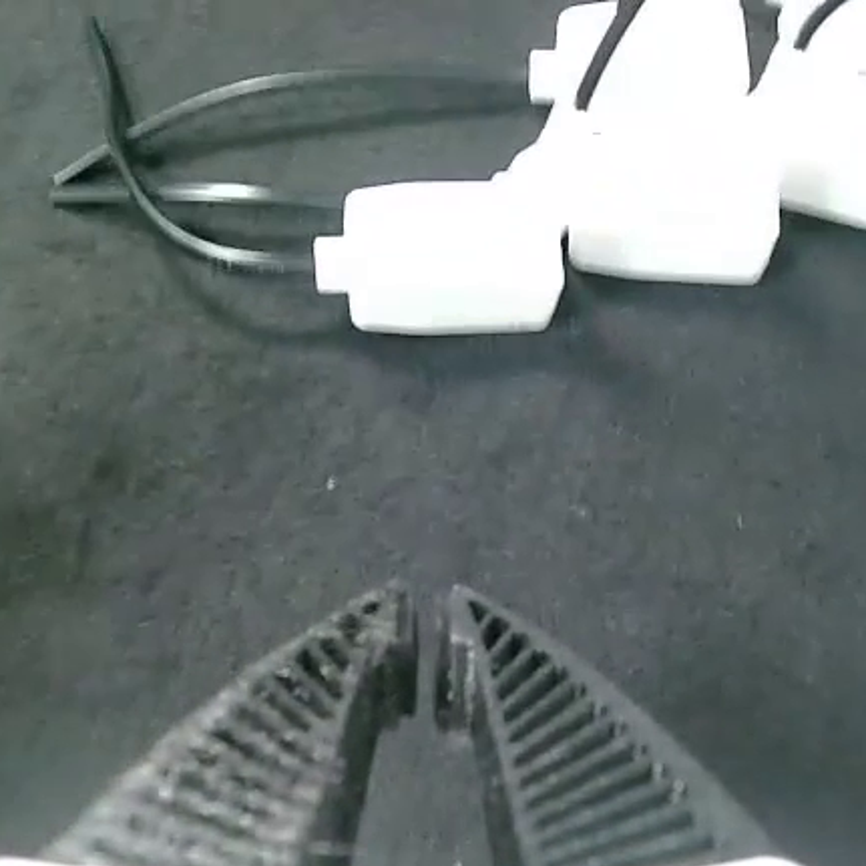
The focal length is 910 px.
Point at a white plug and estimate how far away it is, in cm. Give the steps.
Position in the image: (430, 256)
Endpoints: (314, 258), (561, 258)
Size in pixels = 561 - 314 = 247 px
Real size: about 5.6 cm
Depth = focal length * real size / size in pixels = 910 * 5.6 / 247 = 20.6 cm
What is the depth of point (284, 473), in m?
0.201
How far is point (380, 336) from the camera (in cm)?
21.4
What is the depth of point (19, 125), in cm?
24.0
